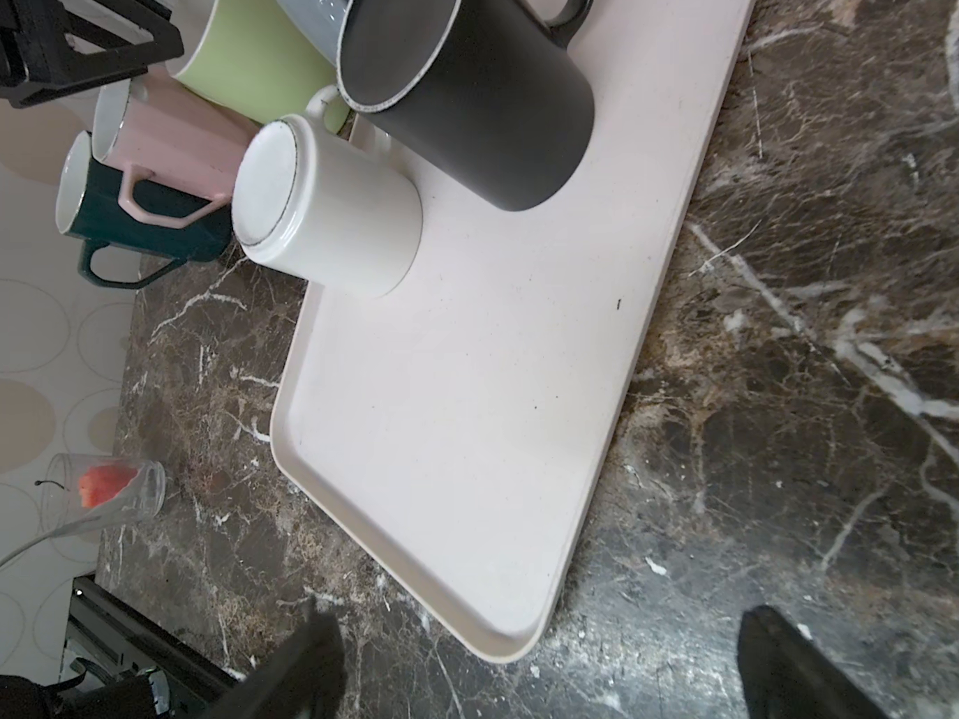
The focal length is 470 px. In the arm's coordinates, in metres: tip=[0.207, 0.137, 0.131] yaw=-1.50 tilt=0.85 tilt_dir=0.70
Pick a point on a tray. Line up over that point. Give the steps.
Tray: pixel (449, 401)
Spot straight below the gripper: (705, 544)
Offset right in the image ~ -0.143 m
Offset up in the image ~ 0.065 m
Image right, in the arm's axes = (cos(yaw), sin(yaw)) = (cos(-1.50), sin(-1.50)) = (0.071, -0.997)
Image up, in the arm's axes = (-sin(yaw), cos(yaw)) = (0.997, 0.071)
Move = offset right * image right + offset up * image up = -0.143 * (0.071, -0.997) + 0.065 * (0.997, 0.071) = (0.055, 0.147) m
New position = tip + move = (0.207, 0.137) + (0.055, 0.147) = (0.262, 0.284) m
Distance to move = sqrt(0.055**2 + 0.147**2) = 0.157 m
Lined up already (within 0.02 m)? 0.157 >= 0.02, so no
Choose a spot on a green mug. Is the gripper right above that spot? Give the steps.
Green mug: pixel (249, 64)
Spot straight below the gripper: (705, 544)
Offset right in the image ~ -0.257 m
Offset up in the image ~ 0.278 m
Image right, in the arm's axes = (cos(yaw), sin(yaw)) = (cos(-1.50), sin(-1.50)) = (0.071, -0.997)
Image up, in the arm's axes = (-sin(yaw), cos(yaw)) = (0.997, 0.071)
Move = offset right * image right + offset up * image up = -0.257 * (0.071, -0.997) + 0.278 * (0.997, 0.071) = (0.259, 0.276) m
New position = tip + move = (0.207, 0.137) + (0.259, 0.276) = (0.466, 0.413) m
Distance to move = sqrt(0.259**2 + 0.276**2) = 0.378 m
Lined up (within 0.02 m)? 0.378 >= 0.02, so no
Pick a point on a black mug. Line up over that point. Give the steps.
Black mug: pixel (458, 72)
Spot straight below the gripper: (705, 544)
Offset right in the image ~ -0.056 m
Offset up in the image ~ 0.169 m
Image right, in the arm's axes = (cos(yaw), sin(yaw)) = (cos(-1.50), sin(-1.50)) = (0.071, -0.997)
Image up, in the arm's axes = (-sin(yaw), cos(yaw)) = (0.997, 0.071)
Move = offset right * image right + offset up * image up = -0.056 * (0.071, -0.997) + 0.169 * (0.997, 0.071) = (0.165, 0.068) m
New position = tip + move = (0.207, 0.137) + (0.165, 0.068) = (0.372, 0.205) m
Distance to move = sqrt(0.165**2 + 0.068**2) = 0.178 m
Lined up already (within 0.02 m)? 0.178 >= 0.02, so no
